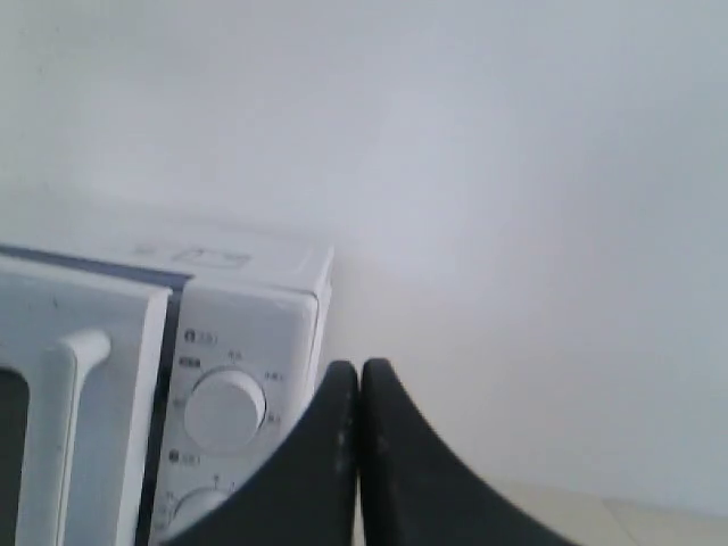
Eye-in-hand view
What's the depth of the surface at [424, 47] in this frame? Tell me briefly.
About 62.0 centimetres from the camera.
Is distance camera to the surface at [355, 431] smaller than 6 centimetres? (yes/no)
No
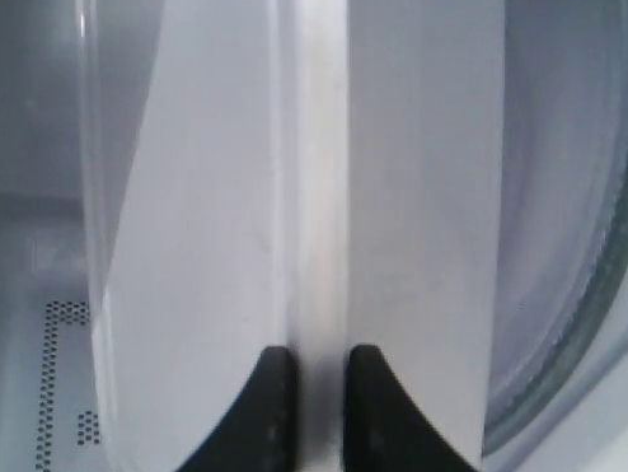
What's the depth of the surface at [585, 346] in this frame? Tell me briefly.
About 16.9 centimetres from the camera.
Is distance camera to the surface at [599, 458] smaller than 28 centimetres? (yes/no)
Yes
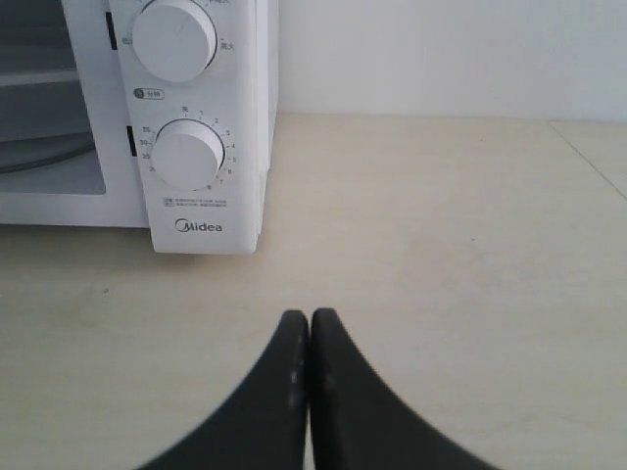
What's the depth of the surface at [43, 336] in this frame? Tell me briefly.
About 34.0 centimetres from the camera.
Is distance camera to the surface at [70, 300] smaller than 50 centimetres? (yes/no)
Yes
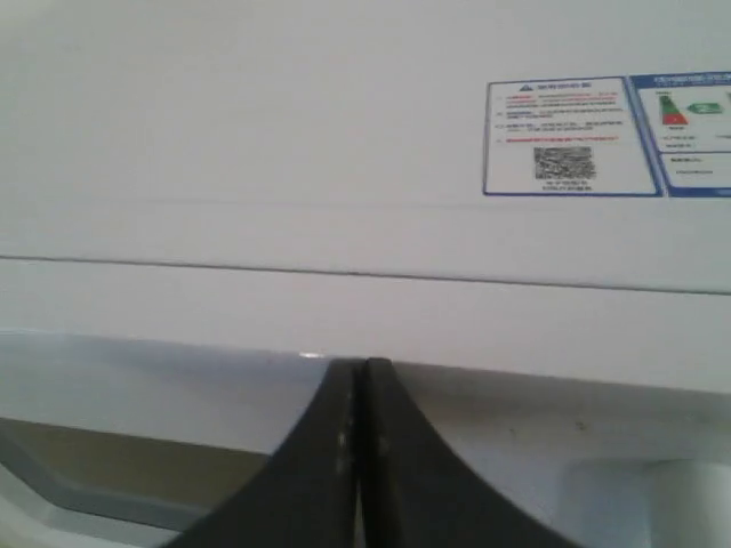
What's the depth of the surface at [725, 444] in this frame? Tell me briefly.
About 11.3 centimetres from the camera.
Is distance camera to the surface at [399, 268] smaller than 8 centimetres? (yes/no)
No
